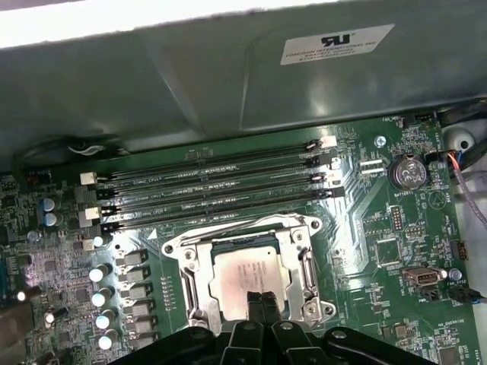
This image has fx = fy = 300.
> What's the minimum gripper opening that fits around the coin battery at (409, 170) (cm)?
2.4 cm wide.
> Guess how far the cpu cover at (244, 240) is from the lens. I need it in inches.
Roughly 7.4 in.
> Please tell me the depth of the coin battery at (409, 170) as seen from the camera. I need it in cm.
19.2 cm.
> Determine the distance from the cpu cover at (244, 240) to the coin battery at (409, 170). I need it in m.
It's about 0.115 m.
